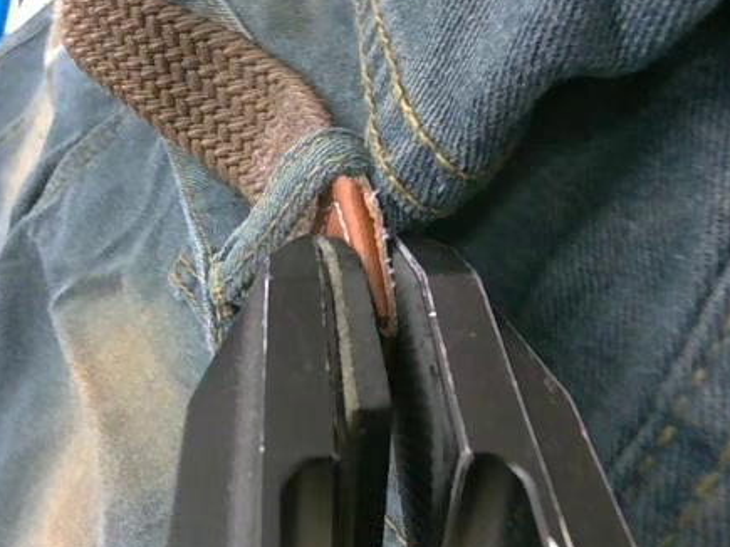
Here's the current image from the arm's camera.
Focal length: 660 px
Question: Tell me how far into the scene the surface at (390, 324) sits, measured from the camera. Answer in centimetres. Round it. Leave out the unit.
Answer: 8

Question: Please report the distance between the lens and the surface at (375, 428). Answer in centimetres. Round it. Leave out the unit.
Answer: 6

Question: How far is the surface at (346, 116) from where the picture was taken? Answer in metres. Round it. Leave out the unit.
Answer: 0.11

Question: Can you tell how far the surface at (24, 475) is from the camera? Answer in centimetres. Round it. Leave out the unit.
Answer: 23

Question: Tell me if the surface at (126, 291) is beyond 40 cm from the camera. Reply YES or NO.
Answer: NO

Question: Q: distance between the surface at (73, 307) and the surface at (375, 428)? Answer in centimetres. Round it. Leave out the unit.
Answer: 17

